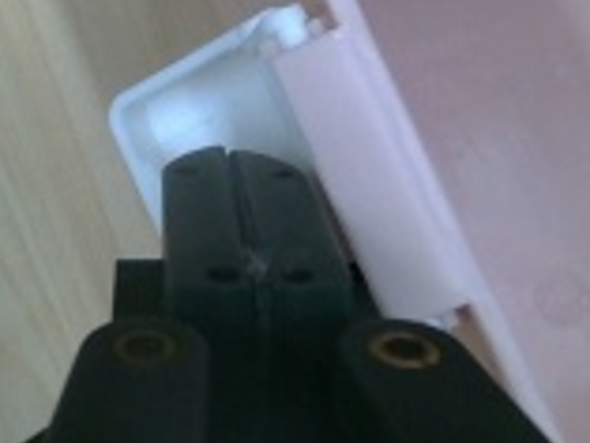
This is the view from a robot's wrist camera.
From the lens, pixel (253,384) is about 8.4 centimetres away.
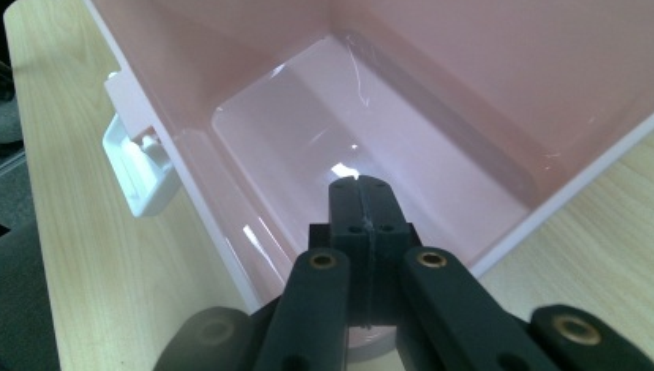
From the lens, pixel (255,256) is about 21.7 centimetres away.
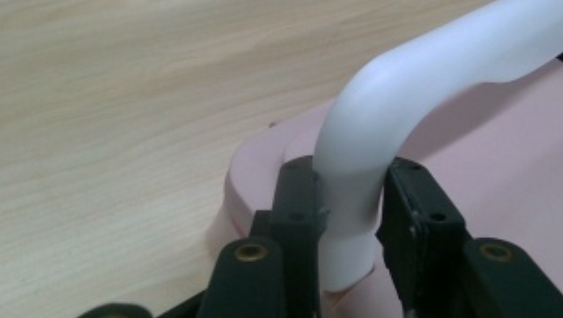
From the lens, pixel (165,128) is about 32.3 centimetres away.
